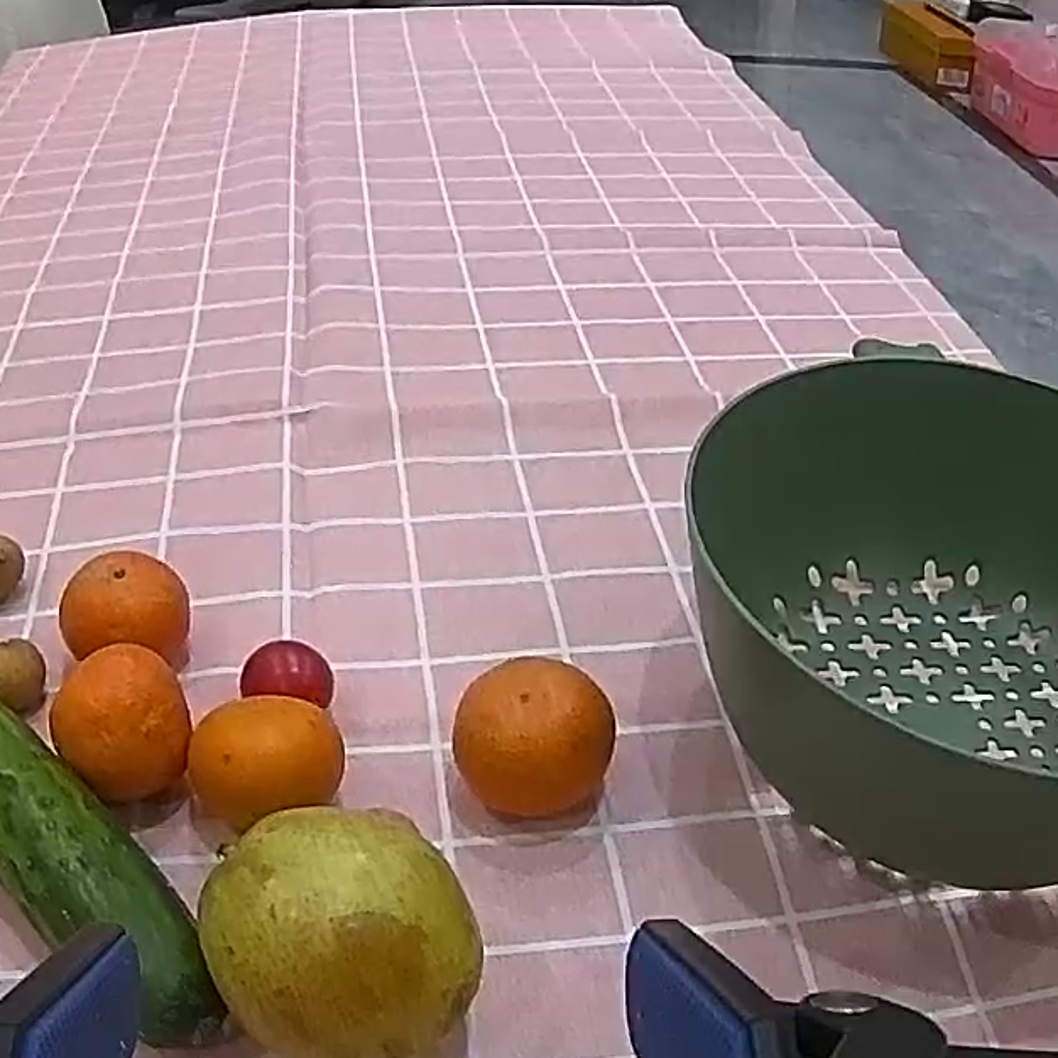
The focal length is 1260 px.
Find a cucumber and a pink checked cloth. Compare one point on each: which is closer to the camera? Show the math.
Cucumber: at (39, 828), depth: about 32.1 cm
Pink checked cloth: at (369, 316), depth: about 58.9 cm
Comparison: 32.1 < 58.9
Closer: cucumber
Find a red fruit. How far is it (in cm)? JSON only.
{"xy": [284, 668], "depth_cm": 38.5}
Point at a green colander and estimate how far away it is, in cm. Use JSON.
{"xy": [998, 629], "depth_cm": 41.3}
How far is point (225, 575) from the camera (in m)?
0.450
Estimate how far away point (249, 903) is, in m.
0.277
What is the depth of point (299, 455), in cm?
50.6
